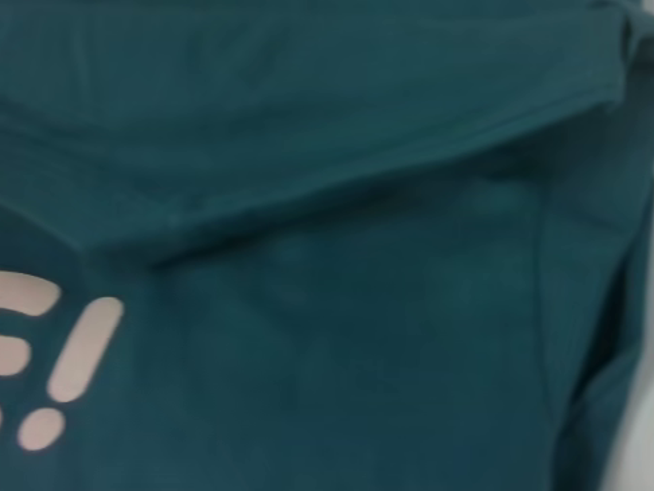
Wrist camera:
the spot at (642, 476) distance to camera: 217 millimeters
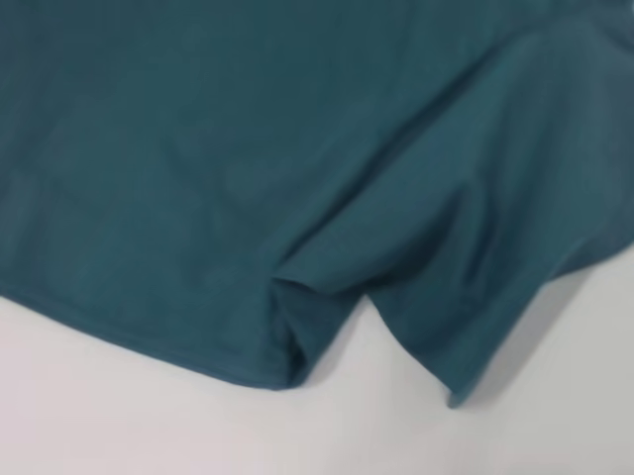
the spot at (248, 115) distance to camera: 262 millimeters
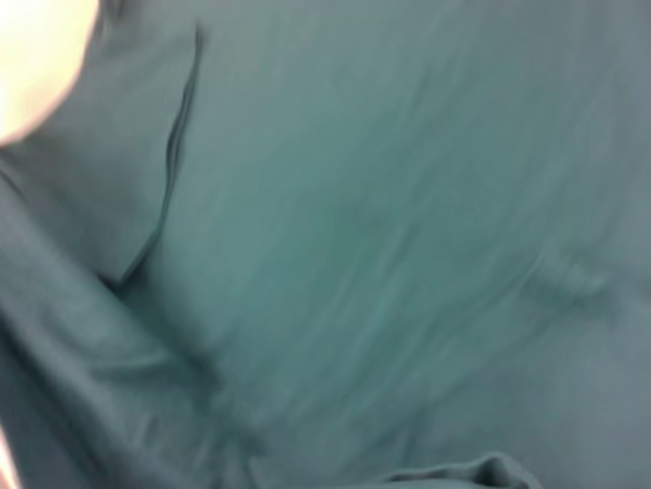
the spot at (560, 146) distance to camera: 299 millimeters
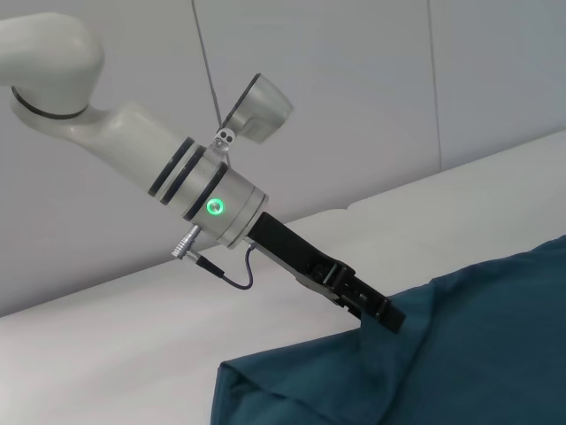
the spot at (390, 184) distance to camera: 929 millimeters
